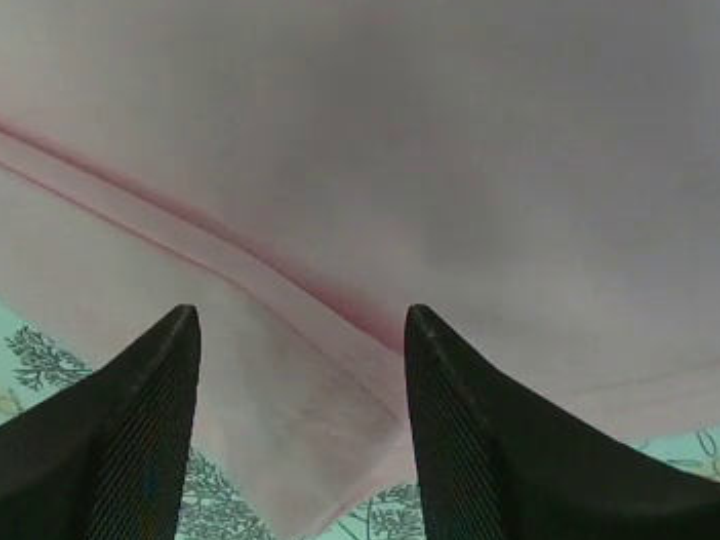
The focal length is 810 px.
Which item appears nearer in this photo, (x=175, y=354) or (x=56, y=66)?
(x=175, y=354)

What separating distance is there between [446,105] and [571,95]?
0.069 ft

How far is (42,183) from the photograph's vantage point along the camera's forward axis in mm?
163

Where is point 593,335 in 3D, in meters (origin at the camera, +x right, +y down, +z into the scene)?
(0.048, 0.013, 0.171)

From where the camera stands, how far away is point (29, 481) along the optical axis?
6.8cm

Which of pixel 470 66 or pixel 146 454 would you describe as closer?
pixel 146 454

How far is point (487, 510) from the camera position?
8.1 cm

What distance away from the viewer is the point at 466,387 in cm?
10.3

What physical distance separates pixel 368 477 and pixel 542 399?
0.362ft

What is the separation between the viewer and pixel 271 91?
0.143m

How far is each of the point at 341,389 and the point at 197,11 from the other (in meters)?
0.091

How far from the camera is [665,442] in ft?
0.626

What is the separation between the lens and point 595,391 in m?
0.182

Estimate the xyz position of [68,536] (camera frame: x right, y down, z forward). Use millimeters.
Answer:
(-25, 23, 69)

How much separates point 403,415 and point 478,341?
0.027m

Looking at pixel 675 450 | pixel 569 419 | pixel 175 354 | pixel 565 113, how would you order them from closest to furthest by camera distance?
pixel 569 419
pixel 175 354
pixel 565 113
pixel 675 450

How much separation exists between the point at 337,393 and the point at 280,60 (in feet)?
0.267

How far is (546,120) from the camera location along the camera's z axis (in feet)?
0.462

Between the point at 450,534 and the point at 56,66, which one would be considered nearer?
the point at 450,534

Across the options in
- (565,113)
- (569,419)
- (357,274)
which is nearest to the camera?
(569,419)

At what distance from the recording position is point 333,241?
16.4 centimetres

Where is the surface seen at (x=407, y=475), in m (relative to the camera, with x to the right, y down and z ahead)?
(0.012, 0.051, 0.208)
